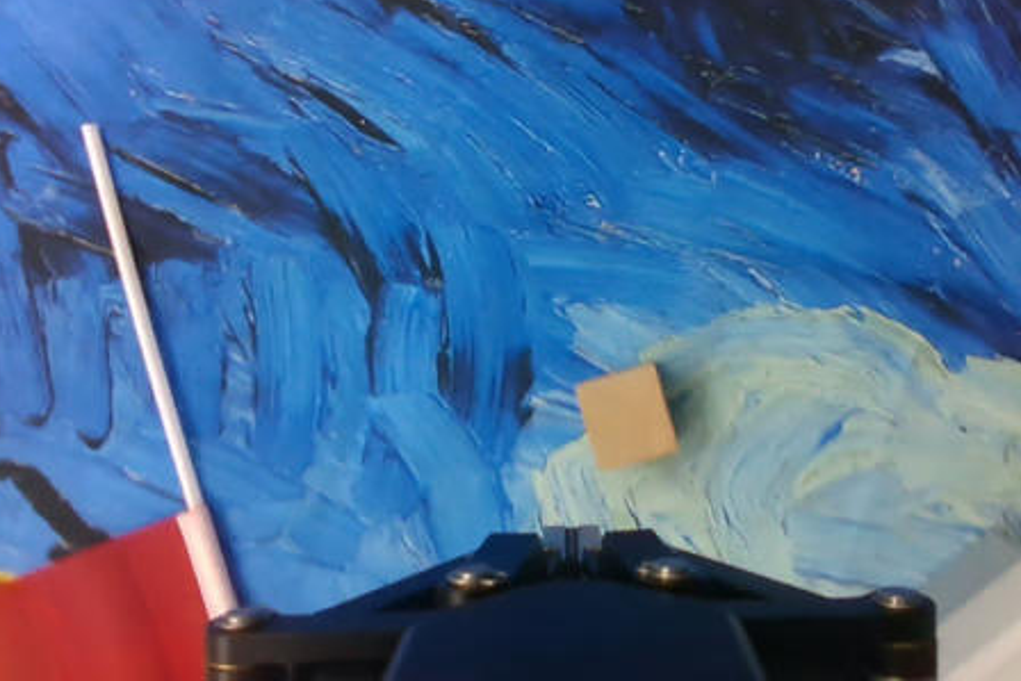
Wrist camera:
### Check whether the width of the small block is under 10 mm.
no

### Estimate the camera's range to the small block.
359 mm

